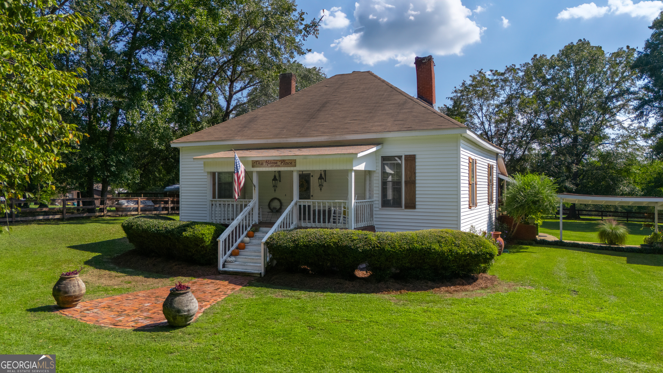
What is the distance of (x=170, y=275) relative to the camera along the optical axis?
10.3 metres

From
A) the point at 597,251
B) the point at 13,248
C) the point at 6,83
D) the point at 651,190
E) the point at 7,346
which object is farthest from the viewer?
the point at 651,190

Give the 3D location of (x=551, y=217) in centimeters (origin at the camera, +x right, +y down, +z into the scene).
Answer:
(1864, 261, 3212)

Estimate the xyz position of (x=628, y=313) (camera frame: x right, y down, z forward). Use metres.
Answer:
(5.47, 2.33, 6.97)

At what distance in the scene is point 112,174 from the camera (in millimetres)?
22844

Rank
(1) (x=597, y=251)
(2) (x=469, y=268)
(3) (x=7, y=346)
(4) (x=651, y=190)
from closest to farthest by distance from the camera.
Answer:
(3) (x=7, y=346), (2) (x=469, y=268), (1) (x=597, y=251), (4) (x=651, y=190)

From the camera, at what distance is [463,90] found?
34.4 m

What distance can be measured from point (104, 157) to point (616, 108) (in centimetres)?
3964

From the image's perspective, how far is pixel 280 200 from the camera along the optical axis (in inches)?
564

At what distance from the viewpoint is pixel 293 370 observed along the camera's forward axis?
4723mm

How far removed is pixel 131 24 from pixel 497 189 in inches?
910

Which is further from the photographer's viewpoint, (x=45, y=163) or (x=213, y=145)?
(x=213, y=145)

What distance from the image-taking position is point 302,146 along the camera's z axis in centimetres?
1329

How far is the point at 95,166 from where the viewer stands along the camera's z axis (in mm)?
21766

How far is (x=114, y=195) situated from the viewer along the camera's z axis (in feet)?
138

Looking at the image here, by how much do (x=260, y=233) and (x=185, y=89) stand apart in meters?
18.6

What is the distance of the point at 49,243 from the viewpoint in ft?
44.2

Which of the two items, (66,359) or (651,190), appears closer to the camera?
(66,359)

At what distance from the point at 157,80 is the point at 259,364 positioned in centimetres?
2205

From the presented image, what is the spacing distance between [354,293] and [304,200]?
171 inches

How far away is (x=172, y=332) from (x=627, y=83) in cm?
3982

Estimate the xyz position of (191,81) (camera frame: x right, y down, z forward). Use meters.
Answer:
(-10.26, -7.68, 27.80)
